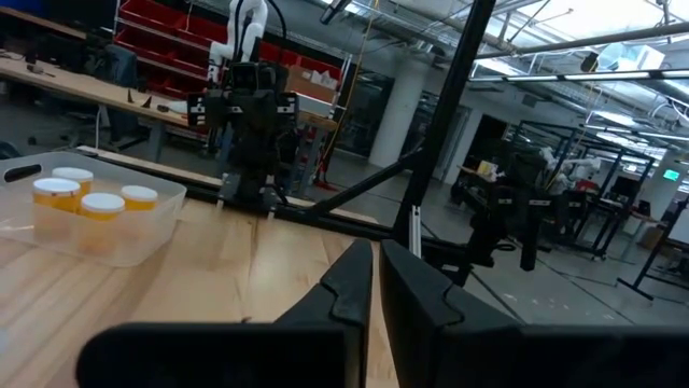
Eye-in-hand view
required lateral move for the white cap at (99, 203) = left
the white cap at (99, 203) forward distance from tips along the gripper's axis (centimeters) = 30
